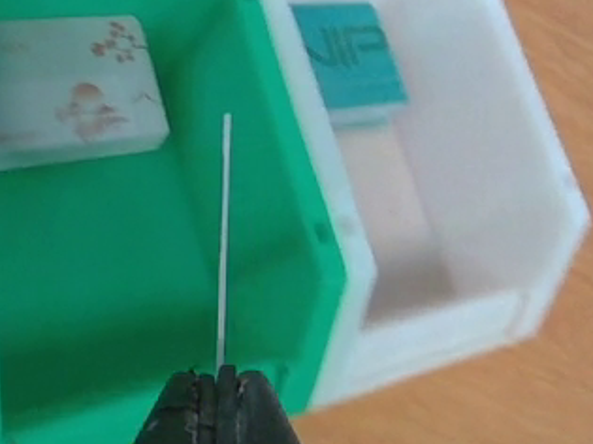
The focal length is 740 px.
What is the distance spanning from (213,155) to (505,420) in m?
0.188

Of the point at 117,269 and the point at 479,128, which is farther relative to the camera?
the point at 479,128

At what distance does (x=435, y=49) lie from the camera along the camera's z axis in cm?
34.7

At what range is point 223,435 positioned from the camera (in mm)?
78

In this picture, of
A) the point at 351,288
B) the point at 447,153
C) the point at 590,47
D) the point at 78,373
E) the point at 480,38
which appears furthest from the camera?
the point at 590,47

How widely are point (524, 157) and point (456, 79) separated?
49 millimetres

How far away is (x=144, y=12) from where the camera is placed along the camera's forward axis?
0.296 metres

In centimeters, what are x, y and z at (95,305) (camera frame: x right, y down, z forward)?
(-7.7, 3.2, 27.7)

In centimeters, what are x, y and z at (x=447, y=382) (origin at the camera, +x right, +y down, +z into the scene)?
(6.7, 7.2, 35.0)

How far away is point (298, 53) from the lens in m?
0.258

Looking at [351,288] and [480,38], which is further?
[480,38]

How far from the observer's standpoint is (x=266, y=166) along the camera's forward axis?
0.256 m

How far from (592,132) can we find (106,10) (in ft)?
1.001

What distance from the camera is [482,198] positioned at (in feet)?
1.124

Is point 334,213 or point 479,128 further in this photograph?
point 479,128

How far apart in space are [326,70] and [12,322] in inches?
6.86

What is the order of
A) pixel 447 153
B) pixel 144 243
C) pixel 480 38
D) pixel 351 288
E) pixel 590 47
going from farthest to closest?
1. pixel 590 47
2. pixel 447 153
3. pixel 480 38
4. pixel 144 243
5. pixel 351 288

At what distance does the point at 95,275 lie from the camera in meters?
0.280

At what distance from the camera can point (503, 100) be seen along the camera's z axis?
12.70 inches

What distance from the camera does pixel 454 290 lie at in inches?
14.35

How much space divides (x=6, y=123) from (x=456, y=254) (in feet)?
0.701

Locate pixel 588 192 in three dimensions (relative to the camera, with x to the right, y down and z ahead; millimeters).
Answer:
(164, -18, 438)

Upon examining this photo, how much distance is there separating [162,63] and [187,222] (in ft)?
0.228
